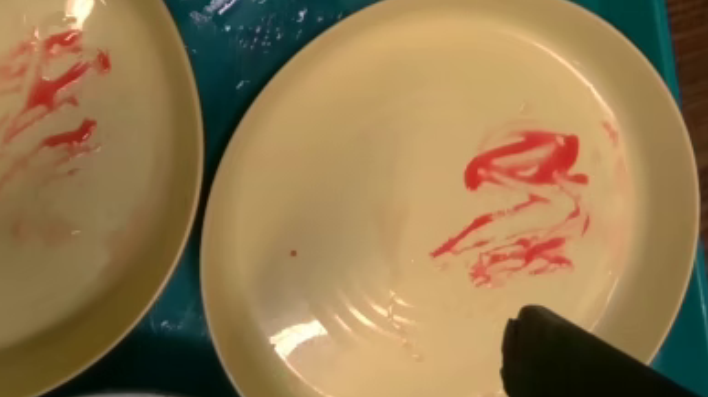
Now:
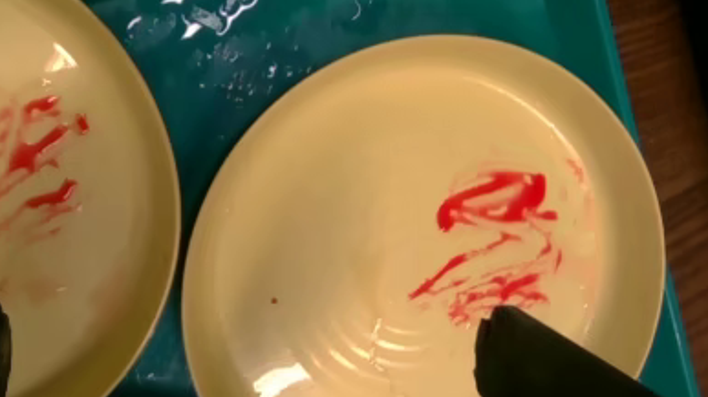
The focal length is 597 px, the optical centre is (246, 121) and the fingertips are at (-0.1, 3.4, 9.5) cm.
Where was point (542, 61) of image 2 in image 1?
[585, 14]
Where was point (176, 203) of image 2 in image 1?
[199, 148]
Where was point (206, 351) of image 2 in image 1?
[224, 302]
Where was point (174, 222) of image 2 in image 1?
[196, 167]
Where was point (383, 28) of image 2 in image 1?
out of view
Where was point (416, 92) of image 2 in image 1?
[450, 43]
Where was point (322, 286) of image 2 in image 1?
[343, 241]
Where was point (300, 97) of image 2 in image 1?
[330, 43]
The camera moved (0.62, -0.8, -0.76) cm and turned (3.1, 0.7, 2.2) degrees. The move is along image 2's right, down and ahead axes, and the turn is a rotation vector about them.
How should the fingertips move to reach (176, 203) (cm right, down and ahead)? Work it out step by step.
Match in image 1: (199, 148)
Lens distortion: small
Without the rotation = (199, 148) rotated by (-3.1, -0.7, -2.2) degrees = (193, 182)
Parallax in y = 182 - 203 = -21 px
Pixels from centre = 182 - 121 = 61 px
Depth = (focal length * move down - pixels from centre * move ahead) / parallax = (597 * (-0.8) - 61 * (-0.76)) / (-21) = (-477.6 - (-46.36)) / (-21) = -431.24 / (-21) = 20.5 cm
Right of the camera = (x - centre x) * depth / focal length = (176 - 246) * 20.5 / 597 = -2.4 cm
Down from the camera = (y - centre y) * depth / focal length = (203 - 121) * 20.5 / 597 = 2.8 cm
From the fingertips = (right, down, depth) - fingertips = (-2.4, 2.8, 20.5) - (-0.1, 3.4, 9.5) = (-2.3, -0.6, 11.0) cm
Would the fingertips close on that exact spot? no
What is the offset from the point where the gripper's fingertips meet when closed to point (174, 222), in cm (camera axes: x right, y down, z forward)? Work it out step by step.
Match in image 1: (196, 167)
Lens distortion: small
Without the rotation = (196, 167) rotated by (-3.1, -0.7, -2.2) degrees = (191, 202)
Parallax in y = 202 - 222 = -20 px
Pixels from centre = 202 - 121 = 81 px
Depth = (focal length * move down - pixels from centre * move ahead) / parallax = (597 * (-0.8) - 81 * (-0.76)) / (-20) = (-477.6 - (-61.56)) / (-20) = -416.04 / (-20) = 20.8 cm
Right of the camera = (x - centre x) * depth / focal length = (174 - 246) * 20.8 / 597 = -2.5 cm
Down from the camera = (y - centre y) * depth / focal length = (222 - 121) * 20.8 / 597 = 3.5 cm
From the fingertips = (right, down, depth) - fingertips = (-2.5, 3.5, 20.8) - (-0.1, 3.4, 9.5) = (-2.4, 0.1, 11.3) cm
Would the fingertips close on that exact spot? no
